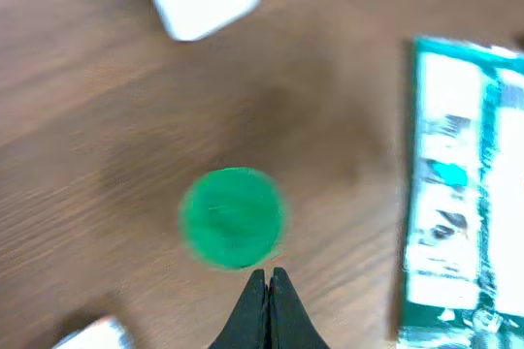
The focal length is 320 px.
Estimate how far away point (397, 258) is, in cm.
29.7
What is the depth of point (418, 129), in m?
0.32
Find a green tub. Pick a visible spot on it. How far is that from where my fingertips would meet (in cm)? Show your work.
Where the fingertips would meet: pixel (268, 286), depth ≈ 9.5 cm
Green tub: pixel (232, 218), depth ≈ 20.2 cm
Forward = object depth - fingertip depth = 20.2 - 9.5 = 10.7 cm
Right of the fingertips ≈ -2.4 cm
Down from the fingertips ≈ -0.6 cm
Straight-line distance = √(forward² + right² + down²) = √(10.7² + (-2.4)² + (-0.6)²) = 11.0 cm
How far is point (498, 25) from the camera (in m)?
0.35
